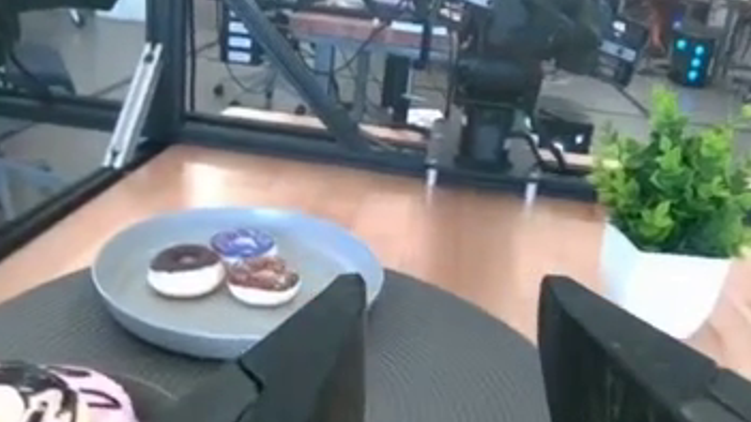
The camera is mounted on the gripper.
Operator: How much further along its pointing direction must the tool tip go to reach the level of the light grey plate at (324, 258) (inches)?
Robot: 15.1
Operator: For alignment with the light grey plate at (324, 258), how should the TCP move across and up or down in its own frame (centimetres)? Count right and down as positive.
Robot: [-5.1, 16.6]
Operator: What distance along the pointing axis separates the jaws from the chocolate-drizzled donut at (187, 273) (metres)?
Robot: 0.314
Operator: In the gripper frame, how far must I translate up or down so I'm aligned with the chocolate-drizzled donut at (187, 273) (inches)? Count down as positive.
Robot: 5.7
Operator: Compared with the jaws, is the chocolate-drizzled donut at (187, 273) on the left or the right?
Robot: left
